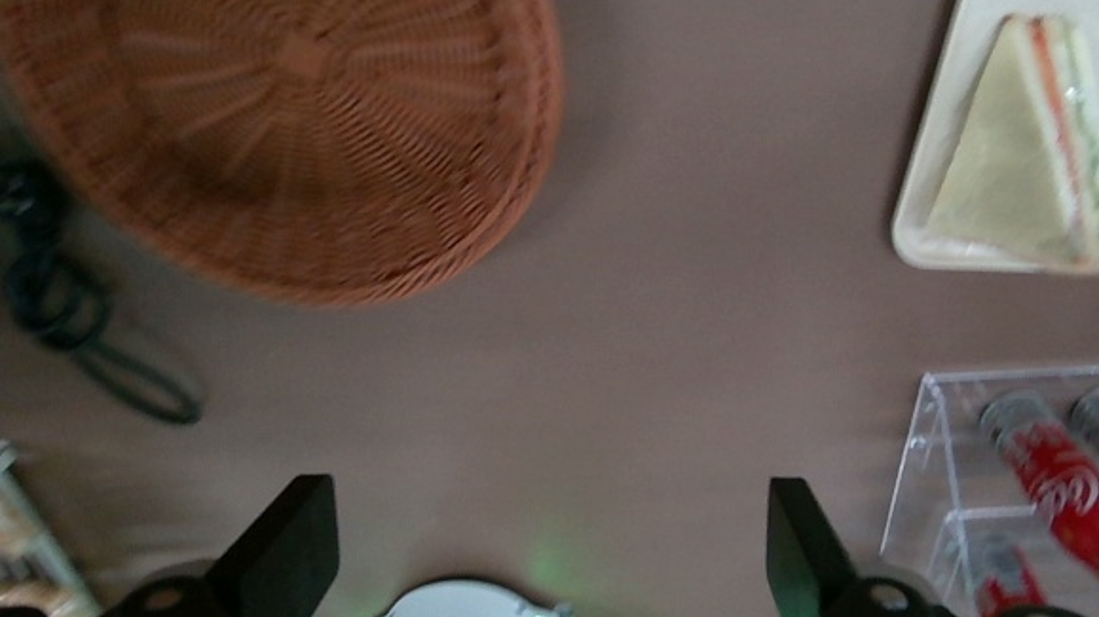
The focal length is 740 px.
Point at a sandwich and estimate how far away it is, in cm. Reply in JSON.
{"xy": [1025, 150], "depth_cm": 41.4}
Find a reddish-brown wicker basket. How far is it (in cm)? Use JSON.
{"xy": [268, 37], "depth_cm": 41.5}
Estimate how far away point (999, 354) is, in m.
0.572
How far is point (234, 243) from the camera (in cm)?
45.8
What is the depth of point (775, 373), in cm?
57.4
